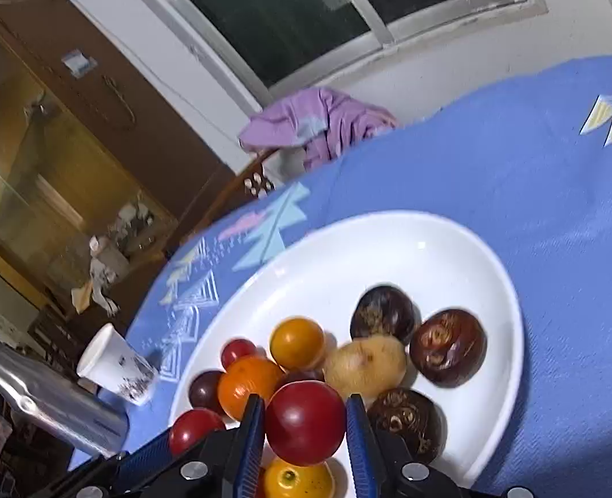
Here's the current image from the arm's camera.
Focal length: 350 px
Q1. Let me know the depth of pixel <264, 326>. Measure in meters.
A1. 0.297 m

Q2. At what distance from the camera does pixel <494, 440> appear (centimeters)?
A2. 10.6 cm

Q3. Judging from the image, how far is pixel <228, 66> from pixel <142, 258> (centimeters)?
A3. 82.8 cm

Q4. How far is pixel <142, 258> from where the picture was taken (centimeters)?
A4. 113.8 cm

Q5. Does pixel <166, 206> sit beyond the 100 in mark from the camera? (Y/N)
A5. N

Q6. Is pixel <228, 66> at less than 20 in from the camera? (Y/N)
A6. N

